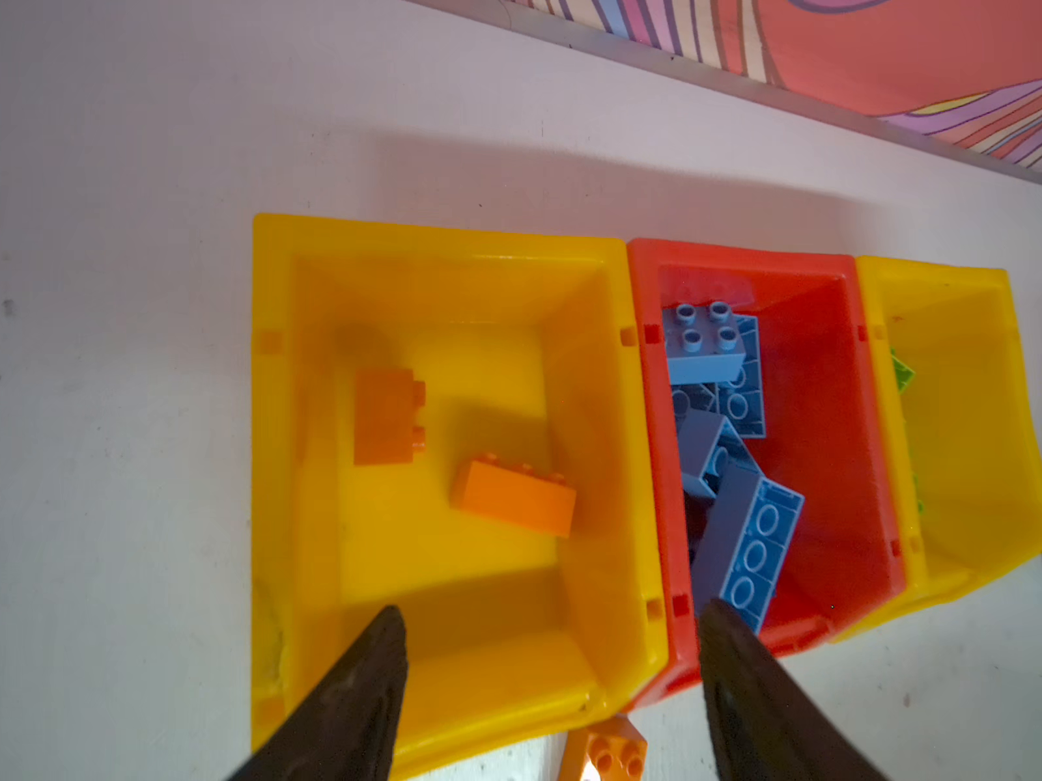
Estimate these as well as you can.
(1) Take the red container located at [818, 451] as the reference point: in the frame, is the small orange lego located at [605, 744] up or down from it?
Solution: down
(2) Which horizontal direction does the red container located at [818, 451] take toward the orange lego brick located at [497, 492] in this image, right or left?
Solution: left
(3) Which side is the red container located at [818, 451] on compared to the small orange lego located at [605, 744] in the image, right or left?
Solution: right
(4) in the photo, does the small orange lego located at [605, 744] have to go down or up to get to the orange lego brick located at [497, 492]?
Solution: up
